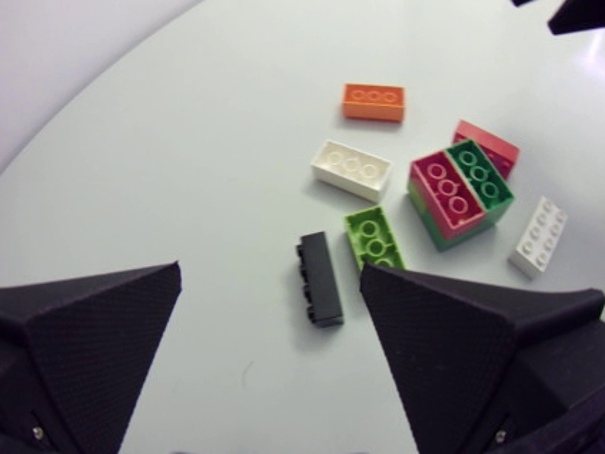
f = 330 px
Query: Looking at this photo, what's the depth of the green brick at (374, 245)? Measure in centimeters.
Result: 22.5 cm
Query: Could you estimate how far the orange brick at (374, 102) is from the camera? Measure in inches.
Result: 11.9 in
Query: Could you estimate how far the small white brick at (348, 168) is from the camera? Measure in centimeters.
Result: 27.1 cm
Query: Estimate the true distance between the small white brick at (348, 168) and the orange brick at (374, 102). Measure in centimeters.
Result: 8.2 cm
